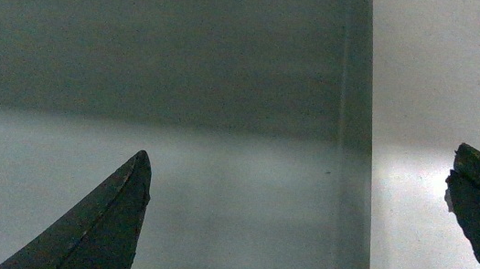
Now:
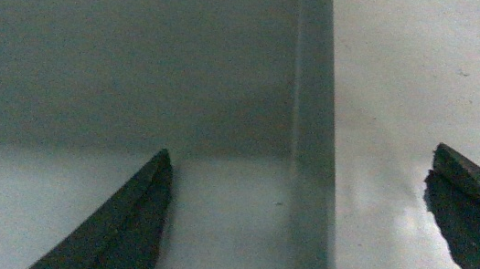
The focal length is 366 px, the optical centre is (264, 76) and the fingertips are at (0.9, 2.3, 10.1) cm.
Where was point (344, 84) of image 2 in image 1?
[380, 89]
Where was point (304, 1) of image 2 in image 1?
[350, 27]
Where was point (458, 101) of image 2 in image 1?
[477, 106]
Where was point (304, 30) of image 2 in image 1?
[349, 51]
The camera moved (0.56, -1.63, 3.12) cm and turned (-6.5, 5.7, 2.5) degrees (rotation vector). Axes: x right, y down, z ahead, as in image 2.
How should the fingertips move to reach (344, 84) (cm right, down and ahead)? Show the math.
Same point in image 1: (380, 89)
Lens distortion: small
Corrected for the turn = (380, 89) rotated by (6.5, -5.7, -2.5) degrees = (341, 43)
Disparity in y = 43 - 84 = -41 px
Pixels from centre = 43 - 76 = -33 px
Depth = (focal length · move down - pixels from centre · move ahead) / disparity = (366 · (-1.63) - (-33) · 3.12) / (-41) = (-596.58 - (-102.96)) / (-41) = -493.62 / (-41) = 12.0 cm
Right of the camera = (x - centre x) · depth / focal length = (344 - 264) · 12.0 / 366 = 2.6 cm
Down from the camera = (y - centre y) · depth / focal length = (84 - 76) · 12.0 / 366 = 0.3 cm
Offset = (right, down, depth) - fingertips = (2.6, 0.3, 12.0) - (0.9, 2.3, 10.1) = (1.7, -2.0, 1.9) cm
Between the fingers? no
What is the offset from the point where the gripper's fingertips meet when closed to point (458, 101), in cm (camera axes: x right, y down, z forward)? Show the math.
Same point in image 1: (477, 106)
Lens distortion: small
Corrected for the turn = (477, 106) rotated by (6.5, -5.7, -2.5) degrees = (431, 56)
Disparity in y = 56 - 101 = -45 px
Pixels from centre = 56 - 76 = -20 px
Depth = (focal length · move down - pixels from centre · move ahead) / disparity = (366 · (-1.63) - (-20) · 3.12) / (-45) = (-596.58 - (-62.4)) / (-45) = -534.18 / (-45) = 11.9 cm
Right of the camera = (x - centre x) · depth / focal length = (458 - 264) · 11.9 / 366 = 6.3 cm
Down from the camera = (y - centre y) · depth / focal length = (101 - 76) · 11.9 / 366 = 0.8 cm
Offset = (right, down, depth) - fingertips = (6.3, 0.8, 11.9) - (0.9, 2.3, 10.1) = (5.4, -1.5, 1.8) cm
Between the fingers? no
